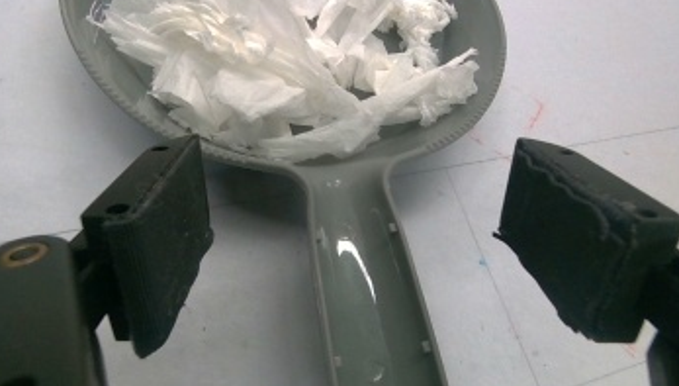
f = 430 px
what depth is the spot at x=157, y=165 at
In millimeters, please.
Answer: 84 millimeters
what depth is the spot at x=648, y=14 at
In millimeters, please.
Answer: 252 millimeters
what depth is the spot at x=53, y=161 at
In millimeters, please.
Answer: 145 millimeters
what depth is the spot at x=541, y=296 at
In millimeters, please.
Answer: 156 millimeters
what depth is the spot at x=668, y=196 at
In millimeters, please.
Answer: 190 millimeters
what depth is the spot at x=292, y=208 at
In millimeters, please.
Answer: 155 millimeters
